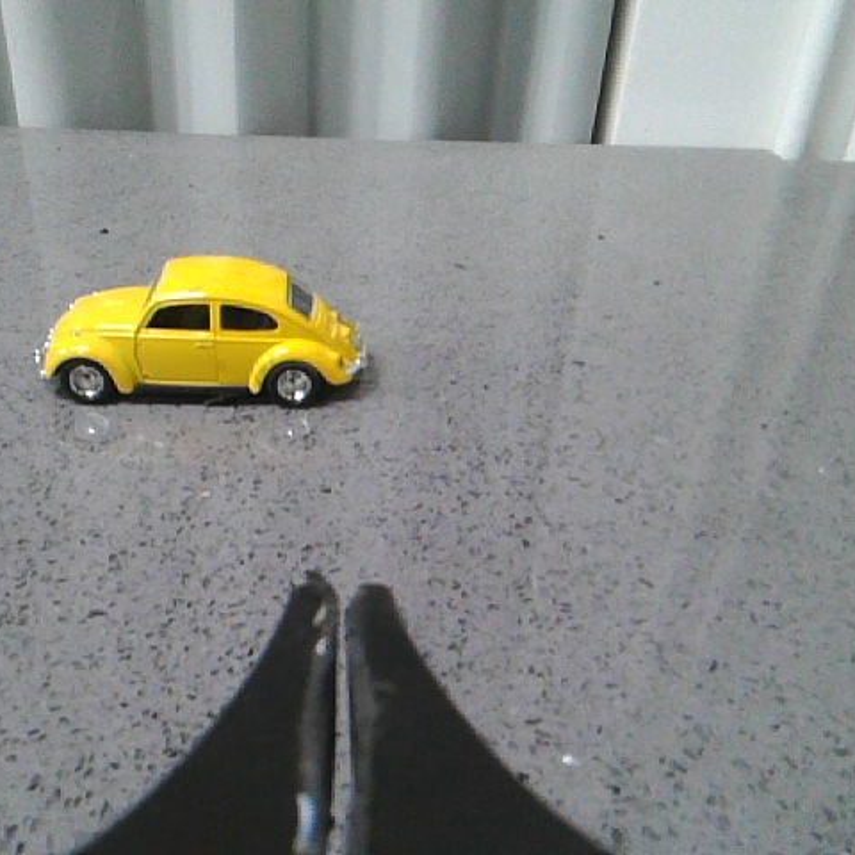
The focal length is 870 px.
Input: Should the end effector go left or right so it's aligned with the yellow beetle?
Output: Left.
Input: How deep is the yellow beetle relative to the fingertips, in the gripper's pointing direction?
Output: 17.8 centimeters.
